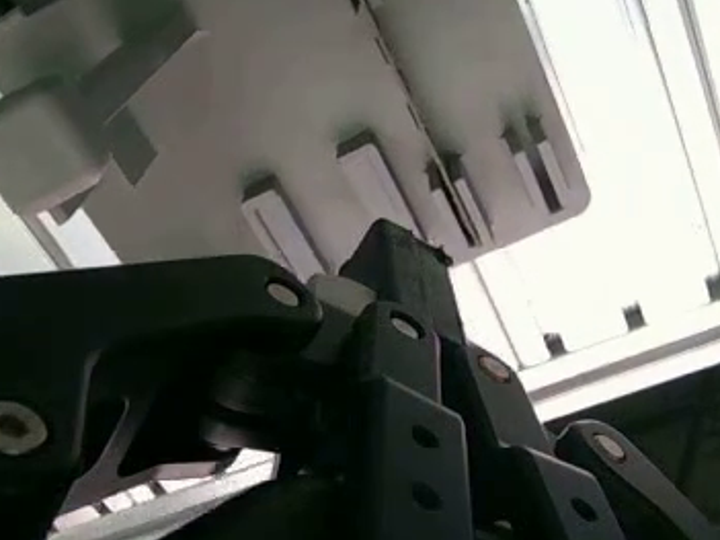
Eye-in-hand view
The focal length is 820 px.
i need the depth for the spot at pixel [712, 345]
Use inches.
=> 15.7 in
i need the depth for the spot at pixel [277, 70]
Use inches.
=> 13.1 in
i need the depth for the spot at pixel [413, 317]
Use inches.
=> 5.0 in
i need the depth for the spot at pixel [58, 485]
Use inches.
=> 2.8 in
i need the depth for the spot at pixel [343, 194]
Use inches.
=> 14.1 in
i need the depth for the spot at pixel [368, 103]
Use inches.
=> 13.3 in
